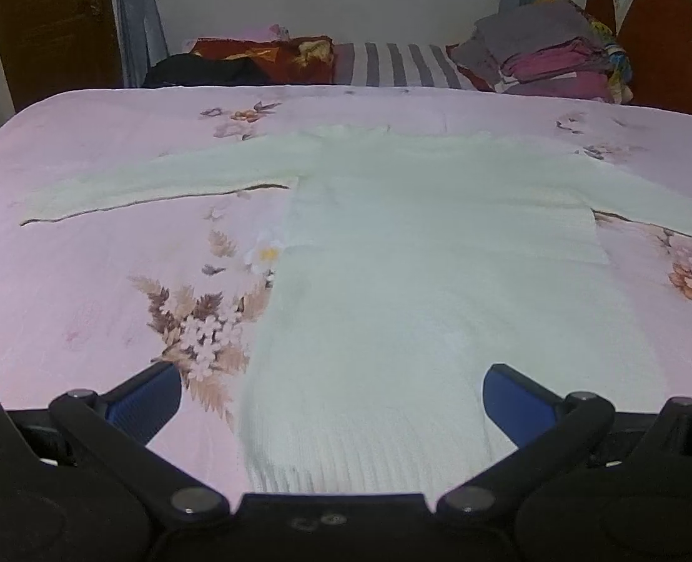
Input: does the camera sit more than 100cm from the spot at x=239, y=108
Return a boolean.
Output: False
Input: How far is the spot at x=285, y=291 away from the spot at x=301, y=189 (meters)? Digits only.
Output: 0.171
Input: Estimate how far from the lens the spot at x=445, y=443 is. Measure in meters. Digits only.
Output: 0.306
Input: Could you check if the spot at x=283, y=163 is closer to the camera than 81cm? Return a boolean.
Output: True
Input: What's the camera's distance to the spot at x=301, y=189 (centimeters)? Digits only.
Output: 54.3
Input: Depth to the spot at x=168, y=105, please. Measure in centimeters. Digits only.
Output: 74.4
